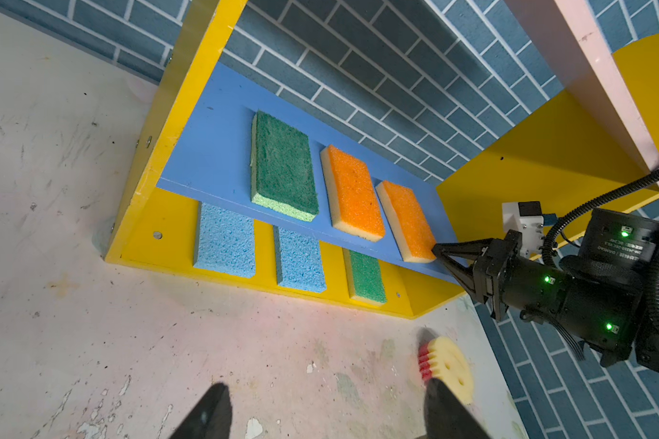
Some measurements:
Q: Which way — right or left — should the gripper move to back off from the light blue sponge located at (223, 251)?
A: Right.
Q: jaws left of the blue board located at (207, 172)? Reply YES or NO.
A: NO.
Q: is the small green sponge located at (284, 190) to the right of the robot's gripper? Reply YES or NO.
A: NO.
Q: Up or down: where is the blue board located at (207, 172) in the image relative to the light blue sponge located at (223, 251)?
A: Up.
